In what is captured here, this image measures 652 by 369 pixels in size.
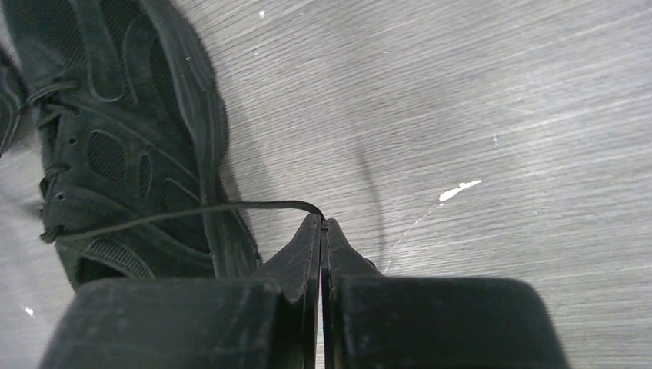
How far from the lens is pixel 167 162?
0.644 feet

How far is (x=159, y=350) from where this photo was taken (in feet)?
0.10

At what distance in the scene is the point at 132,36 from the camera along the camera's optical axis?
188 millimetres

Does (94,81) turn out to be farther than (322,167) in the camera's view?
No

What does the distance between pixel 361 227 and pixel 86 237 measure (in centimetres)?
16.3

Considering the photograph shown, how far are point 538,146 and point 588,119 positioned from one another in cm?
2.7

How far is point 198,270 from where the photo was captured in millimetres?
210

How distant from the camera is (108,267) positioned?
0.20m

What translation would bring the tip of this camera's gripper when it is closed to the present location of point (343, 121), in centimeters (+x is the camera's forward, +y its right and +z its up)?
(6.5, 1.3, 5.8)

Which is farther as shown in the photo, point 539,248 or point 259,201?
point 259,201

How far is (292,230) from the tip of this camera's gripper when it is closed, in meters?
0.11

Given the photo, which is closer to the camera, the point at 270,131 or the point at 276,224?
the point at 270,131

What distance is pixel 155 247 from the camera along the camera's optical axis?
190 mm

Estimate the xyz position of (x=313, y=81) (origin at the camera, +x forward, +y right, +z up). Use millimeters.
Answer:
(212, -9, 67)

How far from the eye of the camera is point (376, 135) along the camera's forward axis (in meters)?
0.21

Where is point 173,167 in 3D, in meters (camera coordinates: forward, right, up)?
(0.198, -0.093, 0.011)

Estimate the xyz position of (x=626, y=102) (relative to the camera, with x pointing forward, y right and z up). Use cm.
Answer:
(17.0, 15.4, 4.3)

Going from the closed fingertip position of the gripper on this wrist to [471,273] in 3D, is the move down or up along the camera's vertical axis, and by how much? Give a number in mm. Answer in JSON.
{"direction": "down", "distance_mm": 42}

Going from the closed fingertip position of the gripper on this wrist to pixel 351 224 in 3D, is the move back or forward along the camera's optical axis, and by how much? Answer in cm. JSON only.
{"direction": "forward", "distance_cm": 8.6}

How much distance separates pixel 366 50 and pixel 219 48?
0.328 ft

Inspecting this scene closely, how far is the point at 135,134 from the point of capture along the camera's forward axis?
18.7 centimetres

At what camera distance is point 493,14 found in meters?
0.17

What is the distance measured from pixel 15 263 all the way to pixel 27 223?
0.07m

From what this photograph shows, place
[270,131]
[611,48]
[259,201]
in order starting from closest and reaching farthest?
[611,48], [270,131], [259,201]

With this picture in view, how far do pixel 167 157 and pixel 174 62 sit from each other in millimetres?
59

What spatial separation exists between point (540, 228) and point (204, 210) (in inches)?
8.31

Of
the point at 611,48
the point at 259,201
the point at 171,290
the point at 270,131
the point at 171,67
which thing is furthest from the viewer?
the point at 259,201
